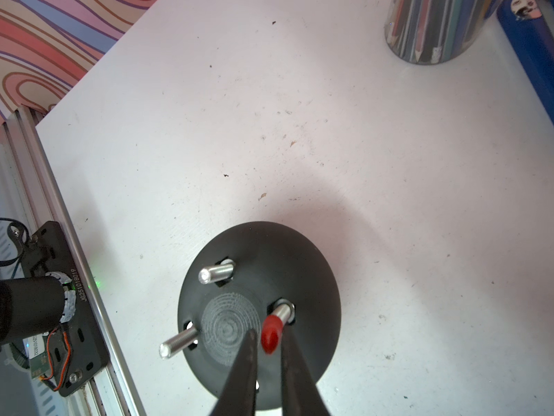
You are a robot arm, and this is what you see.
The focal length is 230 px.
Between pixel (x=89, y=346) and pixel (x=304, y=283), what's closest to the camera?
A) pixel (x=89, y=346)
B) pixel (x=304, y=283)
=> B)
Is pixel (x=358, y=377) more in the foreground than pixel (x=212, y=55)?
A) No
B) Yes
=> B)
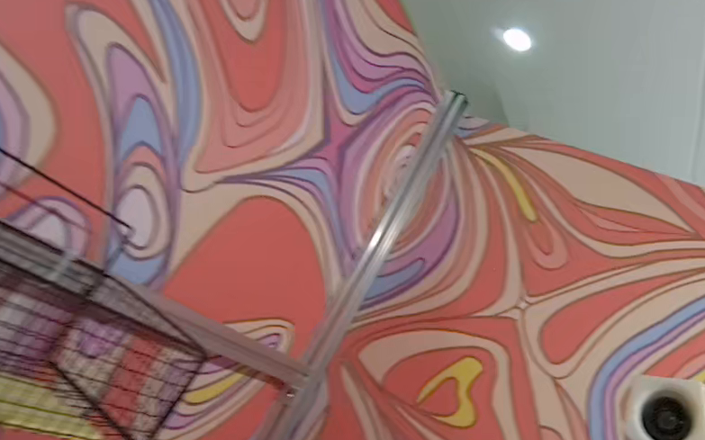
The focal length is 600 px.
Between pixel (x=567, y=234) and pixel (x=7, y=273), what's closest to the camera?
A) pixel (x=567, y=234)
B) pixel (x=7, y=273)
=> B)
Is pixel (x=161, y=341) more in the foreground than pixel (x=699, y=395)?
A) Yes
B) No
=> B)
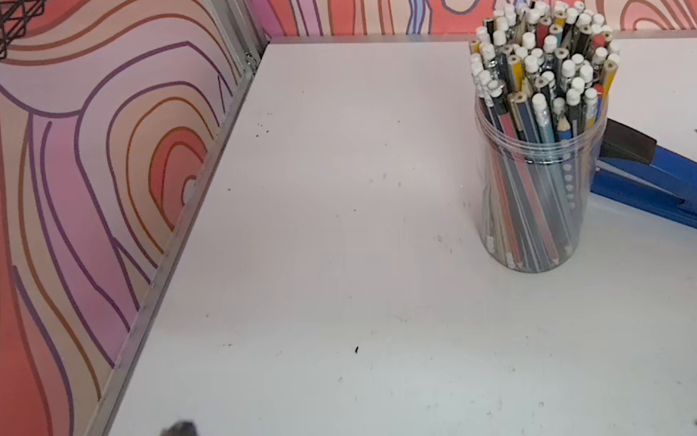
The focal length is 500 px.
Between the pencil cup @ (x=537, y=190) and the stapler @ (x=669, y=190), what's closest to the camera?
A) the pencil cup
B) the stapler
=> A)
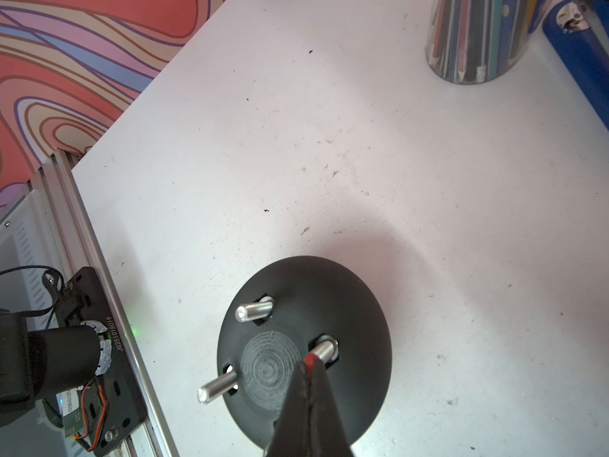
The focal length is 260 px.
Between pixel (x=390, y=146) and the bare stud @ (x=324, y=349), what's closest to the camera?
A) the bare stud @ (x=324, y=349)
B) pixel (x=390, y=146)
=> A)
